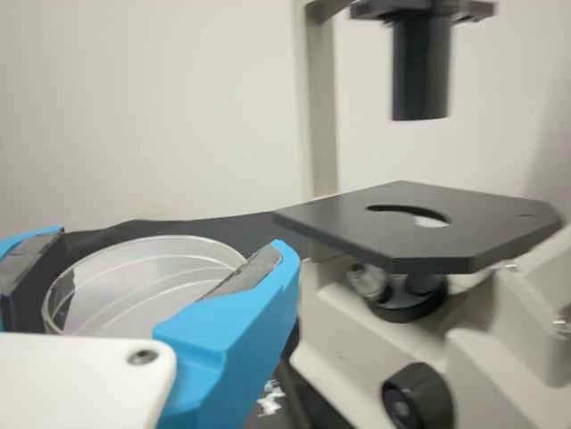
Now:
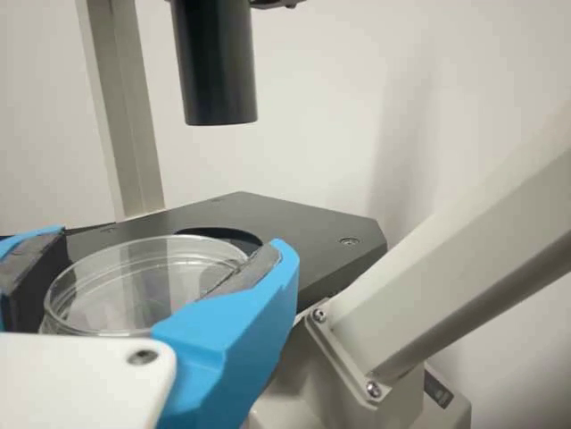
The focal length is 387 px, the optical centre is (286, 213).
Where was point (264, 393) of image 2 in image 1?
[457, 323]
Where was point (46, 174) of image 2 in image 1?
[209, 173]
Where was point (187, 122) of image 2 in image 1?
[392, 118]
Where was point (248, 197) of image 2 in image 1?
[413, 184]
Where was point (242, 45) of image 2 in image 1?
[443, 57]
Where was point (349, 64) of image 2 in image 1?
[511, 66]
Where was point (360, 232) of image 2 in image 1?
[535, 209]
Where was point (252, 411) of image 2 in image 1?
[450, 333]
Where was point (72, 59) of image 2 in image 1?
[234, 77]
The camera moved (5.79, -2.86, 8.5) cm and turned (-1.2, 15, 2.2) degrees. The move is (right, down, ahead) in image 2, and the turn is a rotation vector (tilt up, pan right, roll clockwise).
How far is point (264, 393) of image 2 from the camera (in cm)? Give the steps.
Match in image 1: (457, 323)
Lens distortion: small
Without the rotation = (457, 323) rotated by (1.2, -15, -2.2) degrees = (349, 302)
Shift in y = 302 - 393 = -91 px
Pixels from centre = 302 - 213 = 89 px
Depth = (focal length * move down - pixels from centre * move ahead) / shift = (387 * (-2.86) - 89 * 8.5) / (-91) = (-1106.82 - 756.5) / (-91) = -1863.32 / (-91) = 20.5 cm
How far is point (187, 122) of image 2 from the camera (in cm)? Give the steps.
Match in image 1: (392, 118)
Lens distortion: small
Without the rotation = (392, 118) rotated by (1.2, -15, -2.2) degrees = (285, 111)
Shift in x = 285 - 187 = 98 px
Pixels from centre = 285 - 286 = -1 px
Depth = (focal length * move right - pixels from centre * move ahead) / shift = (387 * 5.79 - (-1) * 8.5) / 98 = (2240.73 - (-8.5)) / 98 = 2249.23 / 98 = 23.0 cm
